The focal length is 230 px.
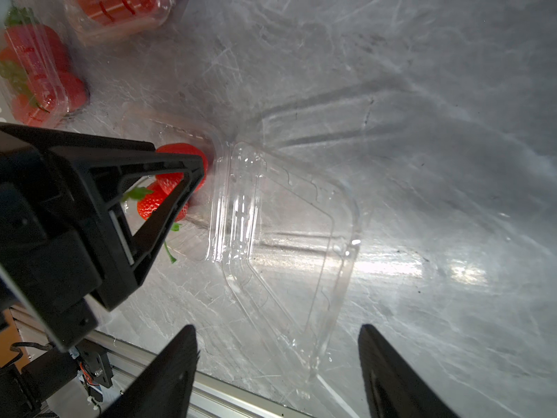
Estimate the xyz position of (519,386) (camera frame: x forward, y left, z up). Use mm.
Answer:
(140, -142, -98)

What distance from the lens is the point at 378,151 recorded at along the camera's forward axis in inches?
5.55

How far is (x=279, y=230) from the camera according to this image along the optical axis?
185mm

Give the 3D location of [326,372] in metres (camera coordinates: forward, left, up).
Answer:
(0.200, -0.040, -0.128)

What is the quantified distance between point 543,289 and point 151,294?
340mm

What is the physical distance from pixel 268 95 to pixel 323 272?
12.6cm

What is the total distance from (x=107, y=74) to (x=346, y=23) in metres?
0.23

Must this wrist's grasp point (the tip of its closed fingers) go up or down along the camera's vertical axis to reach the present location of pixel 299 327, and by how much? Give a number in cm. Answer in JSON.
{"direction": "down", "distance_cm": 4.5}

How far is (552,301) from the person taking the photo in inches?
4.87

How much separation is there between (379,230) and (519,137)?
0.08 metres

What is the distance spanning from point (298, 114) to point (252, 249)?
0.11 m

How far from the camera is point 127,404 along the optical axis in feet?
0.20

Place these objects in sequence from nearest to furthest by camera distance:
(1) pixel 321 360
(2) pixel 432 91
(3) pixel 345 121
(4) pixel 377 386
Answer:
1. (4) pixel 377 386
2. (2) pixel 432 91
3. (3) pixel 345 121
4. (1) pixel 321 360

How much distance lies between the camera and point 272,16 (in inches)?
5.81

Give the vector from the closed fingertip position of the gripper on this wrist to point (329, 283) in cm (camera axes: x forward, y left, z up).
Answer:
(8.1, -3.8, -0.3)

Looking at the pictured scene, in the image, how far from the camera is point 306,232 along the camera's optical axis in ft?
0.57

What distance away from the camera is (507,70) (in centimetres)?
10.9

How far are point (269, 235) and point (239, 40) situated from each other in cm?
13.4

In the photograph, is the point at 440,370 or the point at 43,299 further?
the point at 440,370

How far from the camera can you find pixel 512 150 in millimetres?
115

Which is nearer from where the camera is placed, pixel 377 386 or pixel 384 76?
pixel 377 386

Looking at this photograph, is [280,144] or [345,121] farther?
[280,144]

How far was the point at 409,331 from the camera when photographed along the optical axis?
160mm

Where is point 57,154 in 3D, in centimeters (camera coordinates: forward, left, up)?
(9.1, 8.6, 2.0)

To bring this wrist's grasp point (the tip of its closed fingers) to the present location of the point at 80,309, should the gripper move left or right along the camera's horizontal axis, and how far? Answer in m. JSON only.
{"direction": "left", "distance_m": 0.088}

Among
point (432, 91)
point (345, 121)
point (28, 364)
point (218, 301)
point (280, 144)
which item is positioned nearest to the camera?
point (432, 91)

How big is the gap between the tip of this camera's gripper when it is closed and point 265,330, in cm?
13.4
